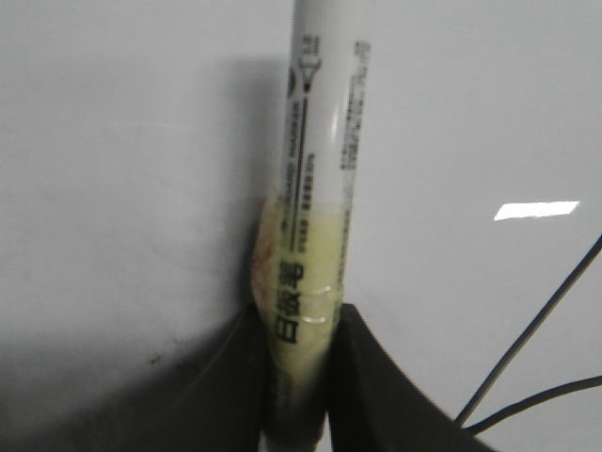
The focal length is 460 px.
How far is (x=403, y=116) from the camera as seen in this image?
0.128m

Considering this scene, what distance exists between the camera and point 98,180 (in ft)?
0.361

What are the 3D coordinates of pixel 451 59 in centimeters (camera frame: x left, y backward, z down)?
(-4.1, -12.9, -4.1)

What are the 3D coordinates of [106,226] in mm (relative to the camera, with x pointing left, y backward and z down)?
(47, -112, 5)

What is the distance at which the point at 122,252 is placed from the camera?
0.113m

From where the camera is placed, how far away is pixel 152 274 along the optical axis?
11.5 cm

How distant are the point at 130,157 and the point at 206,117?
0.021 meters

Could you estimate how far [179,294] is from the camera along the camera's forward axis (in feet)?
0.382

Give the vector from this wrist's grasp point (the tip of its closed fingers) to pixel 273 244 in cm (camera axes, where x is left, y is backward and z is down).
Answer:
(0.6, 1.6, -2.5)

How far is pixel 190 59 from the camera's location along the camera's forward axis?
11.2 cm

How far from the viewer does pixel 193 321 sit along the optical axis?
4.64 inches

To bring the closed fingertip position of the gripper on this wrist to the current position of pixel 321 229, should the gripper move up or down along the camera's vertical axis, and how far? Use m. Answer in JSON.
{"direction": "up", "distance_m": 0.029}

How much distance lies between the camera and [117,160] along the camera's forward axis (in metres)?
0.110

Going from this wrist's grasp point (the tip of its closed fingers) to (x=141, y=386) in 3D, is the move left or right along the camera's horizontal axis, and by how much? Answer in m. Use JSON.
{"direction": "left", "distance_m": 0.039}

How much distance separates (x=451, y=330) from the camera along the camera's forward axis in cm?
14.1

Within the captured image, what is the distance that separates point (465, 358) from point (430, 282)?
0.028 metres

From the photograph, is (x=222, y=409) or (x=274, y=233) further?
(x=274, y=233)

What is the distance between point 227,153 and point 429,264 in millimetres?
67

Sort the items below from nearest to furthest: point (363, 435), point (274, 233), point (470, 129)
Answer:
point (363, 435)
point (274, 233)
point (470, 129)

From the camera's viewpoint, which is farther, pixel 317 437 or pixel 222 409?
pixel 317 437

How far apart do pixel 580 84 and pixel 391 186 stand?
6.8 centimetres

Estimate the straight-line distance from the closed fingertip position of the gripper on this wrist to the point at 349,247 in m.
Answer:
0.029

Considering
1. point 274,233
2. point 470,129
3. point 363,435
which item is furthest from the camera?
point 470,129

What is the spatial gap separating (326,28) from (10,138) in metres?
0.074

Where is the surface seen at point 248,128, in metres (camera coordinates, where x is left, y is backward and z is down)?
(0.013, -0.117, -0.020)

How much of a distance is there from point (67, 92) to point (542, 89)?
5.06 inches

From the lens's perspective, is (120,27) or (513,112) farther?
(513,112)
